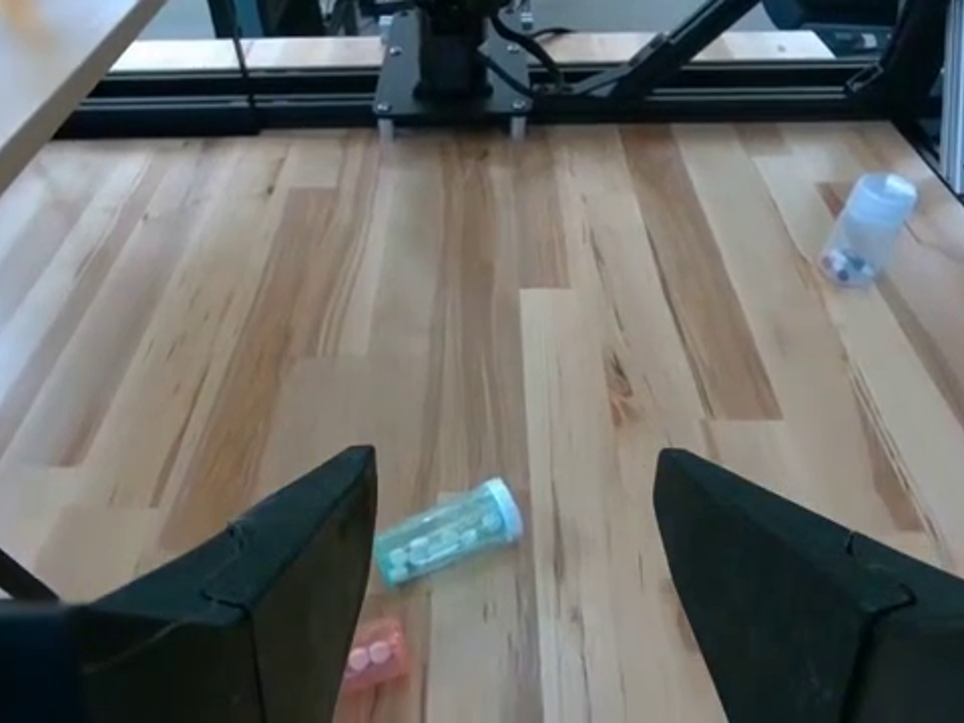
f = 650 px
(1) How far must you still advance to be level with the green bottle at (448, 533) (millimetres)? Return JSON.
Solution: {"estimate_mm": 138}
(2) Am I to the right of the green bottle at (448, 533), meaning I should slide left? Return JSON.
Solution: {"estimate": true}
